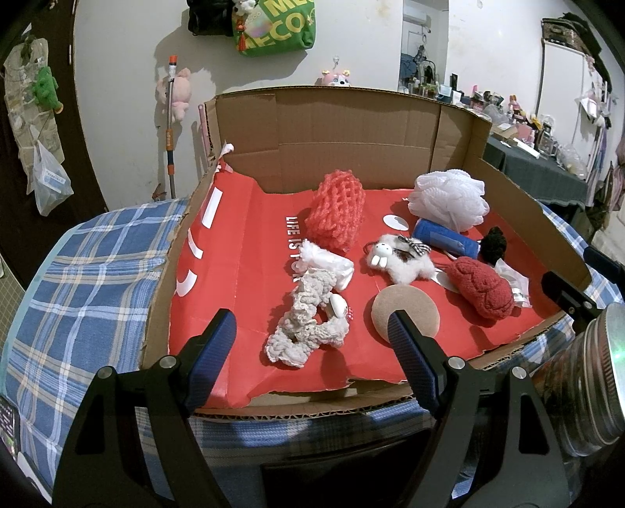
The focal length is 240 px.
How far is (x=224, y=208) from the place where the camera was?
0.722 ft

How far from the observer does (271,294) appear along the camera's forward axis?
0.185 meters

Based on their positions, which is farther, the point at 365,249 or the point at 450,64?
the point at 450,64

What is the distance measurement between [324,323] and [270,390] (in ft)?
0.171

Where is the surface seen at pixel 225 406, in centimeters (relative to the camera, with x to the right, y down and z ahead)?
(-4.8, 8.7, 10.8)

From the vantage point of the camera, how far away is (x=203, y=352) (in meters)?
0.075

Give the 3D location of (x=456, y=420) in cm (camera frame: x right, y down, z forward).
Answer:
(3.9, 4.6, 4.3)

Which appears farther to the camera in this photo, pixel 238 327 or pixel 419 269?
pixel 419 269

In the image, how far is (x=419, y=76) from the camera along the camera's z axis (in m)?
2.777

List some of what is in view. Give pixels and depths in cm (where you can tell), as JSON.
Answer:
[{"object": "blue roll", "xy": [445, 237], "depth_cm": 22.0}, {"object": "cream scrunchie", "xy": [305, 328], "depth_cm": 13.7}, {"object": "cardboard box", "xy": [352, 129], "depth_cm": 25.9}, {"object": "metal lid", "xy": [582, 387]}, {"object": "fluffy white bunny charm", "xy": [402, 260], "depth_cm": 19.3}, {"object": "white bath pouf", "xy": [449, 197], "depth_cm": 21.6}]

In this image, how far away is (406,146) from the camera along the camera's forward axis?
0.278m

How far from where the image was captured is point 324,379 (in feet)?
0.428

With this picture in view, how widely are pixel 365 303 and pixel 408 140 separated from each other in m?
0.223

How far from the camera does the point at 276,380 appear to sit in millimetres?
130

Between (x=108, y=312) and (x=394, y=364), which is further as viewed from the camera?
(x=108, y=312)

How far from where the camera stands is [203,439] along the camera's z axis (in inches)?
3.95

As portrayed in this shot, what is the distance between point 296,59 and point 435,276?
1083 millimetres

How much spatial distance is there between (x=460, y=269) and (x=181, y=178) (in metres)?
1.301
